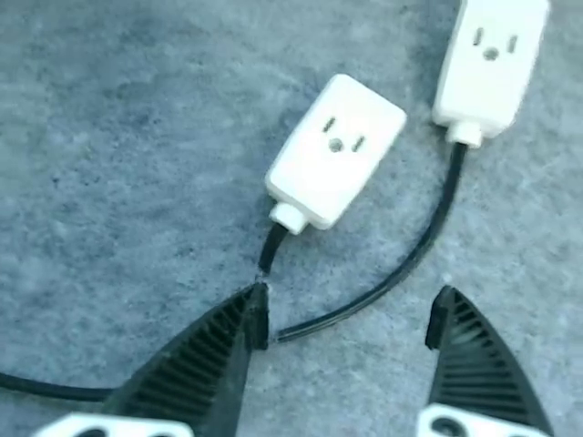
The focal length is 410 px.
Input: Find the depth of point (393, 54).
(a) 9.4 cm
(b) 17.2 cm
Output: b
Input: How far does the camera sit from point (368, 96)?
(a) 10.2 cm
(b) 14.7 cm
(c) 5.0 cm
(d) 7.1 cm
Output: b
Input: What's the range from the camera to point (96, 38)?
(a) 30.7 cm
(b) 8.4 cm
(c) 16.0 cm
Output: c
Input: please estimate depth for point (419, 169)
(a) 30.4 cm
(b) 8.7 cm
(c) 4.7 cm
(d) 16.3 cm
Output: d
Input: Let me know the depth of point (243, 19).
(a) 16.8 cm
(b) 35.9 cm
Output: a
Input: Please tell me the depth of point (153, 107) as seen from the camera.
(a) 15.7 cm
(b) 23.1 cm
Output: a
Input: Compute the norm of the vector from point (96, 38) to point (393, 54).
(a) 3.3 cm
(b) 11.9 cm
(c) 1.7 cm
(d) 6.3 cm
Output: b
